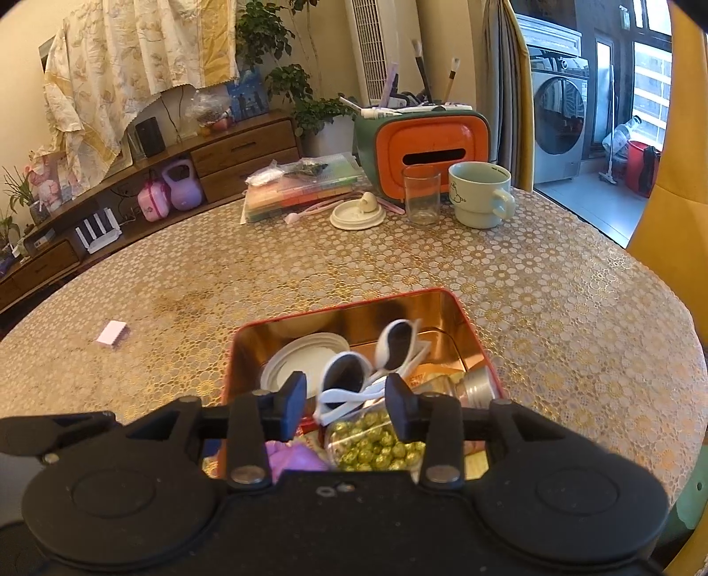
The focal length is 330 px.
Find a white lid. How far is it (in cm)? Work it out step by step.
Location: (356, 215)
Edges: (333, 226), (380, 205)
Apparent span = √((380 - 333)² + (226 - 205)²) = 51 px
Real span ≈ 8.0 cm
Distance = focal length × real span / apparent span = 330 × 8.0 / 51 = 51.8 cm
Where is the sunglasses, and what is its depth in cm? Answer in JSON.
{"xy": [354, 377], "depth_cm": 22.3}
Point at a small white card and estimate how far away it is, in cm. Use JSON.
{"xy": [113, 332], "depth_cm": 37.2}
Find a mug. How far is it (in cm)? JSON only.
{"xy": [480, 195], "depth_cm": 38.0}
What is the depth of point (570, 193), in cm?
157.0
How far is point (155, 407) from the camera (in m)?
0.288
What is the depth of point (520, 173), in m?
1.278
